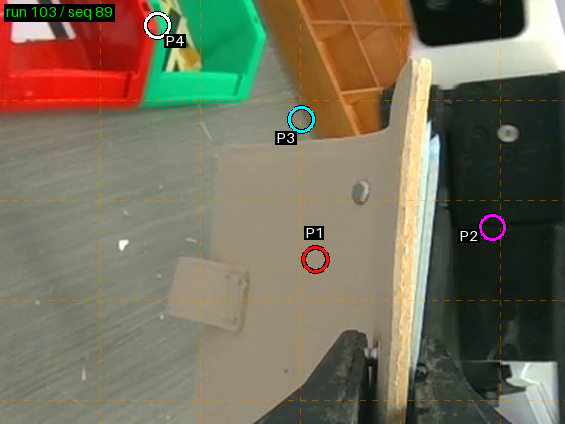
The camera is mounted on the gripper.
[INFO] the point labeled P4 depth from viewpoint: 529 mm
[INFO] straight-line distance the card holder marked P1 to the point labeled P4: 400 mm
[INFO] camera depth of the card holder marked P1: 173 mm
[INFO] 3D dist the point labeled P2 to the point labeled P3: 534 mm
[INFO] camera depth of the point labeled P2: 221 mm
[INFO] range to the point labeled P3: 743 mm
